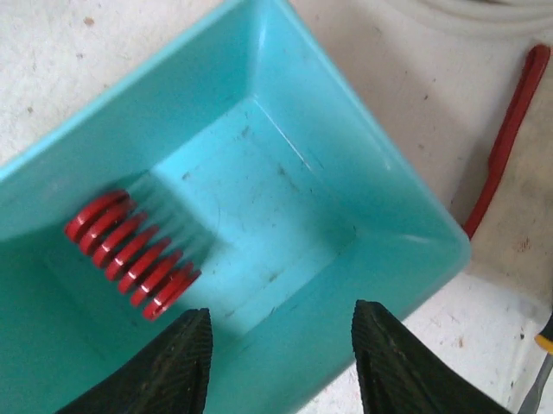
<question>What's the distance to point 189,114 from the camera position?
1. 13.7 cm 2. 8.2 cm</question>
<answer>1</answer>
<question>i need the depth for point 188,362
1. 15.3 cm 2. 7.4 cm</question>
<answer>2</answer>
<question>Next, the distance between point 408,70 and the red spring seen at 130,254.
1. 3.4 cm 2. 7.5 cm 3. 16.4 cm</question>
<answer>3</answer>
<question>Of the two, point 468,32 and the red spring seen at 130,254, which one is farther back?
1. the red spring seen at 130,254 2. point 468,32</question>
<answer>2</answer>
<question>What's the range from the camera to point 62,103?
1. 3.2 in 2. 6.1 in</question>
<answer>2</answer>
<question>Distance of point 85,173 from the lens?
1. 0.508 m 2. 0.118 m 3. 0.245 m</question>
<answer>2</answer>
